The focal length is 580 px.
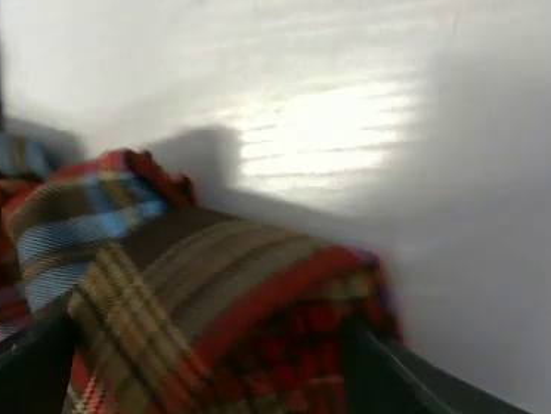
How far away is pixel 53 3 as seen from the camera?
17.8 cm

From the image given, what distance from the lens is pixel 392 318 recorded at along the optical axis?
140 millimetres

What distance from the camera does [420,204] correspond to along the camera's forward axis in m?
0.135

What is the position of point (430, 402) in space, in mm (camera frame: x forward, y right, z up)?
(90, 24, -30)

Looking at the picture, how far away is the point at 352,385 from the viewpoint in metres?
0.136

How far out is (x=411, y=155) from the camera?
0.440 feet

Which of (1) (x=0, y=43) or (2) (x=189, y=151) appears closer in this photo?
(2) (x=189, y=151)

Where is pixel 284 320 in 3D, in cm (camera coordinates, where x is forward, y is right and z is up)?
(14.0, 0.2, -2.8)

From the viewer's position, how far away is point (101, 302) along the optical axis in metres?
0.136

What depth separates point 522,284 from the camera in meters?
0.128

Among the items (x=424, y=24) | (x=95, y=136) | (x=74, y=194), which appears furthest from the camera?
(x=95, y=136)

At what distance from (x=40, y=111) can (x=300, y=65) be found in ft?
0.322

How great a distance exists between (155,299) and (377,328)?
5.1cm

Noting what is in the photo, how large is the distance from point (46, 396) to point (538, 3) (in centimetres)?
13.0

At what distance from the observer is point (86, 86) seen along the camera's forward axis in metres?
0.179

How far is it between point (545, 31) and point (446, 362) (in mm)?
75

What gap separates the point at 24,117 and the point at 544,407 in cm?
17.8

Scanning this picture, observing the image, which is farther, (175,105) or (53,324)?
(175,105)

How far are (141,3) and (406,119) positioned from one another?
0.265 feet

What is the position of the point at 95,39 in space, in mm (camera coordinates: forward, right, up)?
(173, -54, 50)

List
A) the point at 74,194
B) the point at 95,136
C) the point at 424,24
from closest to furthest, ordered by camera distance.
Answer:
the point at 424,24
the point at 74,194
the point at 95,136

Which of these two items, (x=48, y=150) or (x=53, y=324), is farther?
(x=48, y=150)

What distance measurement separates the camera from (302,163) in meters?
0.148
